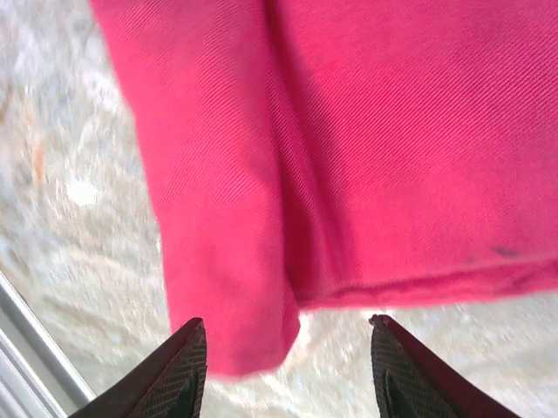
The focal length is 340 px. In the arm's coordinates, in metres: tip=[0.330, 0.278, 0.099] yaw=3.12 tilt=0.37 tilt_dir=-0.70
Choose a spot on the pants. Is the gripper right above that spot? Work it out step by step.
Pants: pixel (392, 131)
Spot straight below the gripper: (331, 250)
Gap right in the image ≈ 0.024 m
Gap up in the image ≈ 0.056 m
Image right, in the arm's axes = (cos(yaw), sin(yaw)) = (cos(3.12), sin(3.12)) = (-1.000, 0.022)
Image up, in the arm's axes = (-sin(yaw), cos(yaw)) = (-0.022, -1.000)
Move = gap right * image right + gap up * image up = 0.024 * (-1.000, 0.022) + 0.056 * (-0.022, -1.000) = (-0.025, -0.055) m
Target = tip + move = (0.330, 0.278) + (-0.025, -0.055) = (0.305, 0.223) m
Length of the move = sqrt((-0.025)^2 + (-0.055)^2) = 0.060 m
Lined up (within 0.02 m)? 0.060 >= 0.02, so no
